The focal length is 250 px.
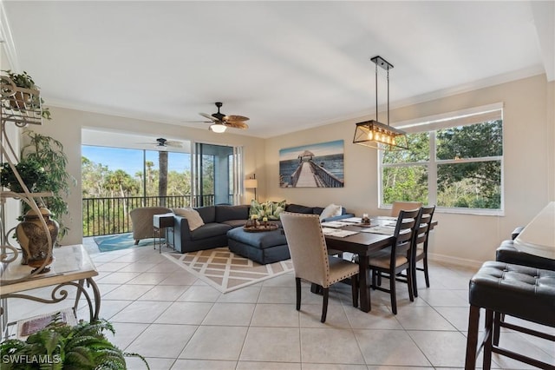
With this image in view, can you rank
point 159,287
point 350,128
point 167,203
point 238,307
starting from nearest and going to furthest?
point 238,307 → point 159,287 → point 350,128 → point 167,203

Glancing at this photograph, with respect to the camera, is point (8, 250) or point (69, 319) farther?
point (8, 250)

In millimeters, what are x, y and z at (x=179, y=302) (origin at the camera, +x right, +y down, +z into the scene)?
(-1013, 1220, 2566)

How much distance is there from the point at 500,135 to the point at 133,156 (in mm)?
8581

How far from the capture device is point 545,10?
1771mm

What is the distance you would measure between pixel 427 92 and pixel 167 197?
7.15m

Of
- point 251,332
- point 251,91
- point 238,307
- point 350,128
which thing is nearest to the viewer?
point 251,332

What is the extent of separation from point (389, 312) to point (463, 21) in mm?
2743

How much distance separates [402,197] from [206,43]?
12.6 ft

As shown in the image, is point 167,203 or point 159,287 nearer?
point 159,287

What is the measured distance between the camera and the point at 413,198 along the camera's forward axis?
13.9 ft

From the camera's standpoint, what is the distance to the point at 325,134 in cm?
555

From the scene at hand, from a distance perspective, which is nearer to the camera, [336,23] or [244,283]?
[336,23]

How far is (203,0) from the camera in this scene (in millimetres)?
1946

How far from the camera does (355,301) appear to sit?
8.05ft

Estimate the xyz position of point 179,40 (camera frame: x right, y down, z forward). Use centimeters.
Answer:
(-98, -144, 247)

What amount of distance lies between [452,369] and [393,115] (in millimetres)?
3821

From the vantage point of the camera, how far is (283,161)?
6.54 meters

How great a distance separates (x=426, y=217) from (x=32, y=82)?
322 cm

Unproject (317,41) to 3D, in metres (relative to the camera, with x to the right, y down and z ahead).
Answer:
(0.41, -1.44, 2.48)

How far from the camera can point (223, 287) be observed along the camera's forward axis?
2.91 m

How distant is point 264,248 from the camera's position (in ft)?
12.1

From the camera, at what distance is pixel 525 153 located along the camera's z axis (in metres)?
3.17
